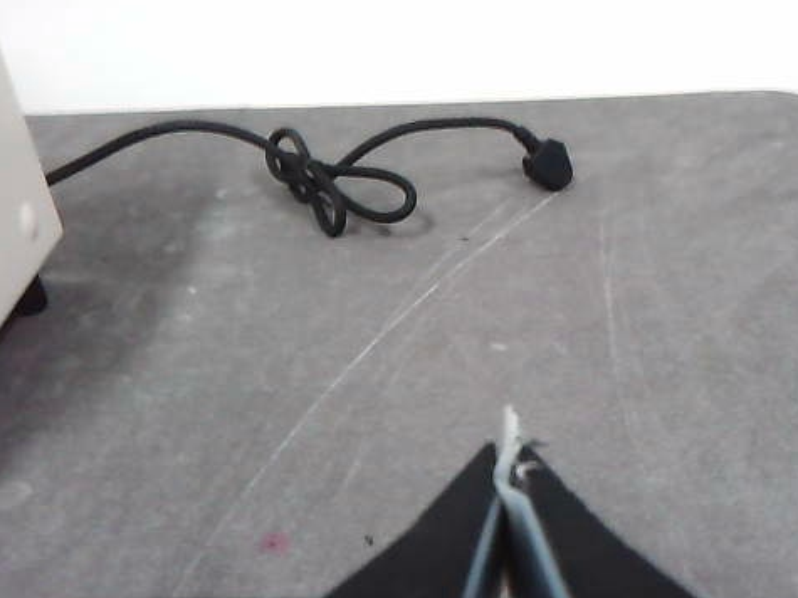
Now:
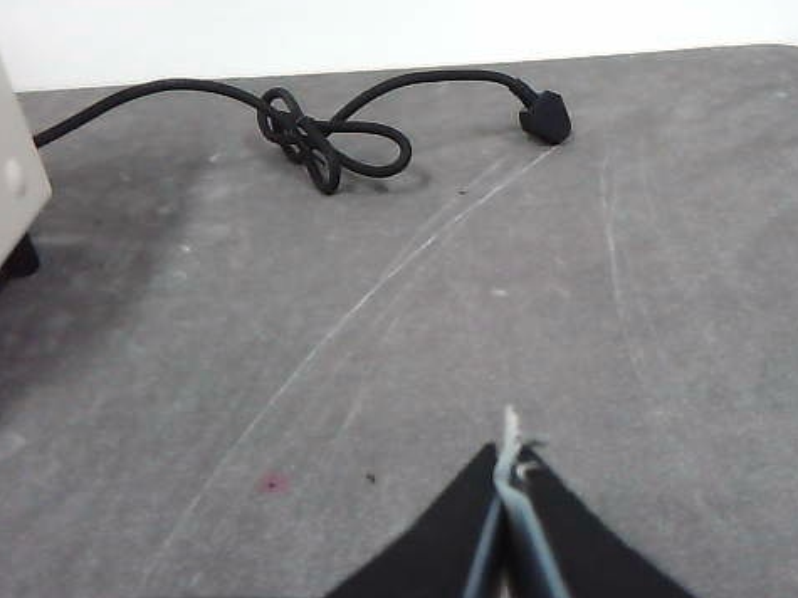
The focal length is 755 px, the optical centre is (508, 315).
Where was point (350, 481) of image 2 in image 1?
[348, 542]
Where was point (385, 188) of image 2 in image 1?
[389, 232]
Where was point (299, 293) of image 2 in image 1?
[303, 341]
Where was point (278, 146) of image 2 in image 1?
[285, 185]
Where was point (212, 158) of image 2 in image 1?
[219, 194]
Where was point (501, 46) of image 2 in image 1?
[506, 85]
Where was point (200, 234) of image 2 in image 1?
[207, 275]
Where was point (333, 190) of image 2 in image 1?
[338, 233]
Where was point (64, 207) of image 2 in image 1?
[73, 243]
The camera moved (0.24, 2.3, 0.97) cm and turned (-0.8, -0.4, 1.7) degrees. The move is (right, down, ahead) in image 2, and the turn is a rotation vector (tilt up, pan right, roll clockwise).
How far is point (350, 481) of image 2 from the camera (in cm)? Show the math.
In image 1: (348, 542)
Lens distortion: small
Without the rotation = (348, 542) rotated by (0.8, 0.4, -1.7) degrees = (361, 535)
Parallax in y = 535 - 481 = 54 px
Pixels from centre = 535 - 315 = 220 px
Depth = (focal length * move down - pixels from centre * move ahead) / parallax = (755 * 2.3 - 220 * 0.97) / 54 = (1736.5 - 213.4) / 54 = 1523.1 / 54 = 28.2 cm
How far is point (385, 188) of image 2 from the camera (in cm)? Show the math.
In image 1: (389, 232)
Lens distortion: small
Without the rotation = (389, 232) rotated by (0.8, 0.4, -1.7) degrees = (392, 225)
Parallax in y = 225 - 188 = 37 px
Pixels from centre = 225 - 315 = -90 px
Depth = (focal length * move down - pixels from centre * move ahead) / parallax = (755 * 2.3 - (-90) * 0.97) / 37 = (1736.5 - (-87.3)) / 37 = 1823.8 / 37 = 49.3 cm
